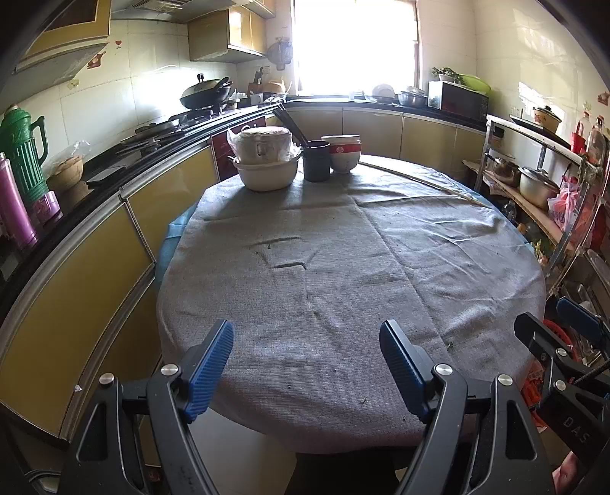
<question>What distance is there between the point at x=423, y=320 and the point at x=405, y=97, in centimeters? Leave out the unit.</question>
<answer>199.9</answer>
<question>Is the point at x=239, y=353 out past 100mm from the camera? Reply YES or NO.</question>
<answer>YES</answer>
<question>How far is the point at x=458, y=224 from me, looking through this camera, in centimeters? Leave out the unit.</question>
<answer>44.6</answer>
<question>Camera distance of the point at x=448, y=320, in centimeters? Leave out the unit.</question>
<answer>27.3</answer>
